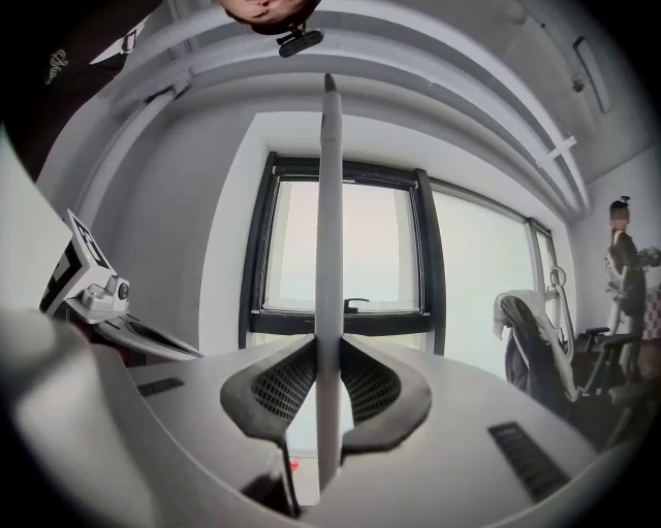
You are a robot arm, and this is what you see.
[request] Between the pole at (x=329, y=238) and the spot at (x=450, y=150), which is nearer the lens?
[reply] The pole at (x=329, y=238).
